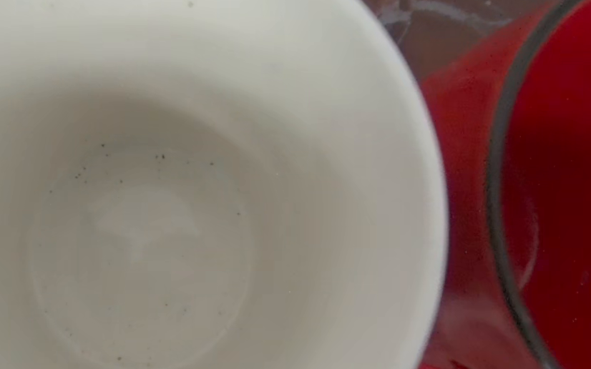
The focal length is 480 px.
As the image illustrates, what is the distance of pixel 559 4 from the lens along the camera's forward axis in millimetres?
108

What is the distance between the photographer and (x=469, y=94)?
10.9cm

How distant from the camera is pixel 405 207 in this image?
81 mm

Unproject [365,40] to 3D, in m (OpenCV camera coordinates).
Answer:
(0.009, -0.020, 0.080)

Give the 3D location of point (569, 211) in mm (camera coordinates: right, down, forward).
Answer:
(83, 9, 188)

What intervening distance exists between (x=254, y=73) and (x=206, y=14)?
0.01 m

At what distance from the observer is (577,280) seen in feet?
0.59

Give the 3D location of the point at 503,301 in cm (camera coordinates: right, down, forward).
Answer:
(3.4, 1.9, 9.6)

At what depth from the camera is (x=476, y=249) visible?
0.326 ft

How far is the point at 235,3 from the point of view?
8.6 centimetres

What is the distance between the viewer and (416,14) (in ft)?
0.66

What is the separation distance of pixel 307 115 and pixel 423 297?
0.125 ft

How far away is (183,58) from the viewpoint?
0.317 feet

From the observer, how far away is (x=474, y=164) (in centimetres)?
10.1
